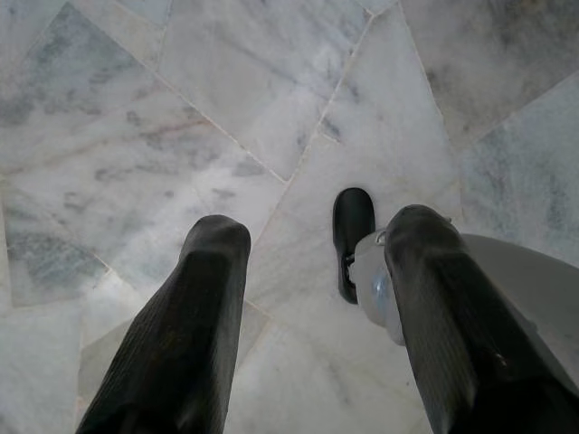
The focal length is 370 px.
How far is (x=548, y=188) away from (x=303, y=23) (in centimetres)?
48.8

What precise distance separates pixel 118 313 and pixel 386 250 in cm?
66.3

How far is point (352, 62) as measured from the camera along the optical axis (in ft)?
2.00

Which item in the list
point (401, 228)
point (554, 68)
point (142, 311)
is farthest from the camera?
point (554, 68)

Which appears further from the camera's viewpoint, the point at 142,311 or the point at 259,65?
the point at 259,65

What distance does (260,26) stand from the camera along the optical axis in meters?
0.61

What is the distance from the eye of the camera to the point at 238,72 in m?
0.62

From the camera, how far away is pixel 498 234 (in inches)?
24.48

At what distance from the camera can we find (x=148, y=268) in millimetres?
648

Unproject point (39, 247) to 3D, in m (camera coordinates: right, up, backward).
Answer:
(-0.448, -0.058, -0.656)

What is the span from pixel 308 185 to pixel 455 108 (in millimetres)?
273

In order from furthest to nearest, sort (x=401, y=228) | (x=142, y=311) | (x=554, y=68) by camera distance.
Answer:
(x=554, y=68), (x=401, y=228), (x=142, y=311)

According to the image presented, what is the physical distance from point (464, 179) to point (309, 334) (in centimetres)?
37.0

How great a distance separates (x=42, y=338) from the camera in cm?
66.5

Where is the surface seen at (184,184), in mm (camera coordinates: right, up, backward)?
(-185, 51, -638)

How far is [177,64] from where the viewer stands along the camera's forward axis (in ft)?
2.04

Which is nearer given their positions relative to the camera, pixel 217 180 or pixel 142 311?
pixel 142 311

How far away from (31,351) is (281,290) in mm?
468

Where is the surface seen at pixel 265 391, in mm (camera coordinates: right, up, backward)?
(-46, -314, -653)

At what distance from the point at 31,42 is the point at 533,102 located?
84.8 centimetres

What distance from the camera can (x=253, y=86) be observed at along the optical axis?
0.62m

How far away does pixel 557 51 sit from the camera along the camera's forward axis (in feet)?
1.96
